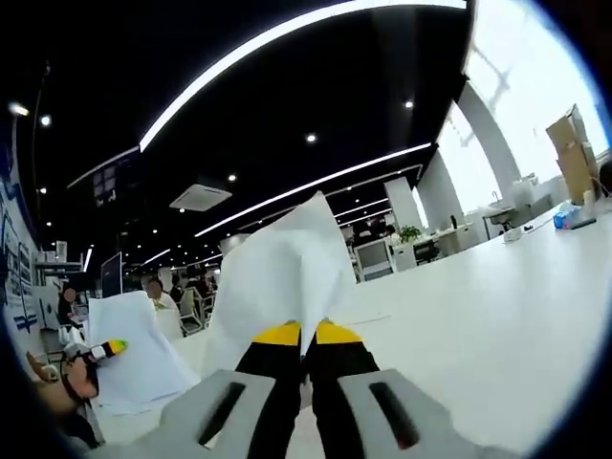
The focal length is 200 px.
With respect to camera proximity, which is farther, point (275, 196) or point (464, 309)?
point (275, 196)

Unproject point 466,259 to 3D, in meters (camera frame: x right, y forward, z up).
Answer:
(0.689, 0.660, -0.121)

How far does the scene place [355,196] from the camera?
604.9cm

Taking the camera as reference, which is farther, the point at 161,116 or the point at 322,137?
the point at 322,137

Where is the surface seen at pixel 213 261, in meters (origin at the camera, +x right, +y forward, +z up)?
(-2.562, 5.106, -0.829)

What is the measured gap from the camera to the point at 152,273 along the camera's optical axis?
506.5 cm

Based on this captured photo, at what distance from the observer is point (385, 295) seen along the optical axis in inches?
25.81

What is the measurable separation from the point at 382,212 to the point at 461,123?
3.788 meters

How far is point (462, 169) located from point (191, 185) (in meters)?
4.940

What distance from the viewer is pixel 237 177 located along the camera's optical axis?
3.625 metres

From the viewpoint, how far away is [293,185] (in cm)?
452.3

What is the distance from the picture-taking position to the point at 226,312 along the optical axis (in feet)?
0.485

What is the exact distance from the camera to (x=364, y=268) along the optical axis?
95.02 inches

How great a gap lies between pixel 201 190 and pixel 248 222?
107.53 inches

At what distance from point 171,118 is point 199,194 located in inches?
73.05

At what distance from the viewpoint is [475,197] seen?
106.77 inches

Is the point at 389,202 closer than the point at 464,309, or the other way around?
the point at 464,309
